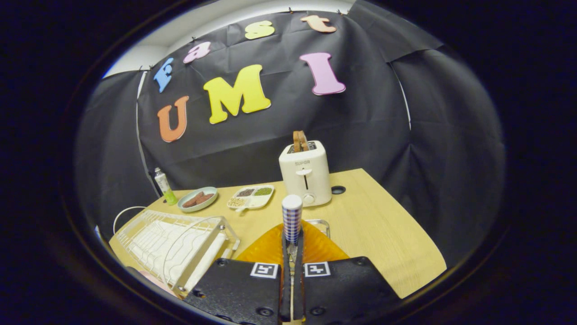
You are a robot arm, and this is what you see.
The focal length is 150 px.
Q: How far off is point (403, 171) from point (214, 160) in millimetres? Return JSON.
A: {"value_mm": 1061}
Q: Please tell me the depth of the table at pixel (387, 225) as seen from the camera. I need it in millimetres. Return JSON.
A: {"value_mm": 242}
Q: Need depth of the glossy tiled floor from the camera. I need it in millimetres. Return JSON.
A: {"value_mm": null}
